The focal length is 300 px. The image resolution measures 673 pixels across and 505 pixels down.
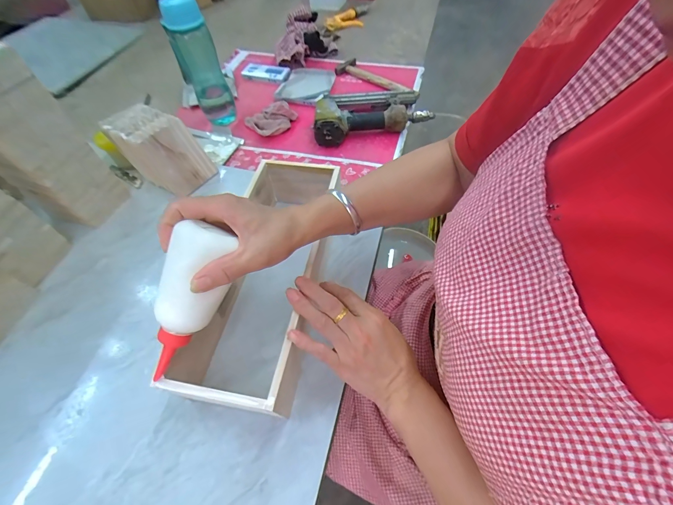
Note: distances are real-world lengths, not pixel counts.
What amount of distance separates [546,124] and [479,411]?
0.636ft

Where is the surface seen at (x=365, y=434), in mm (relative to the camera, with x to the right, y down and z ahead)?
(40, 249, 412)

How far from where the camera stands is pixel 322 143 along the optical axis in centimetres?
62.7

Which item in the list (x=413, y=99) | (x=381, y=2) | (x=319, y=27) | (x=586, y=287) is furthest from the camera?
(x=381, y=2)

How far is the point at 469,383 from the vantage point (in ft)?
0.664

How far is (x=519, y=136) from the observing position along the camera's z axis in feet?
0.752

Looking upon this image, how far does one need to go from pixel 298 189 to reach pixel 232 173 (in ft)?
0.563

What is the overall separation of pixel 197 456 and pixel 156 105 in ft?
3.008

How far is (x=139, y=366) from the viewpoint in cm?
39.3

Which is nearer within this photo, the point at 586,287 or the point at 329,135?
the point at 586,287

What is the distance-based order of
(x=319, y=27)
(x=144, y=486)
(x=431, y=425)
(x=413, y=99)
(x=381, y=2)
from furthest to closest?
(x=381, y=2)
(x=319, y=27)
(x=413, y=99)
(x=144, y=486)
(x=431, y=425)

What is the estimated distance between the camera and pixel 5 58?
0.360 meters

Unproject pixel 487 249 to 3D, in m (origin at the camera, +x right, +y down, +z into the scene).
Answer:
(0.108, -0.002, 0.217)

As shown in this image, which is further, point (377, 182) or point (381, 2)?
point (381, 2)

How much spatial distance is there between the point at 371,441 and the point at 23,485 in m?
0.391

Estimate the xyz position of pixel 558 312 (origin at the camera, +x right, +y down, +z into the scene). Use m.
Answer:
(0.120, 0.033, 0.163)

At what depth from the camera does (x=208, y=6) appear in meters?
1.108

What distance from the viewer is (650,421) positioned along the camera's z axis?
119 millimetres

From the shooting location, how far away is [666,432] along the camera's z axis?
114 mm

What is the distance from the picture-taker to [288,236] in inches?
11.50

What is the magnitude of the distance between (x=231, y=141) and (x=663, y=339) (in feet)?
2.361

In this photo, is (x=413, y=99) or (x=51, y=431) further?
(x=413, y=99)

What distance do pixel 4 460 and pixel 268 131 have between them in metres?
0.643
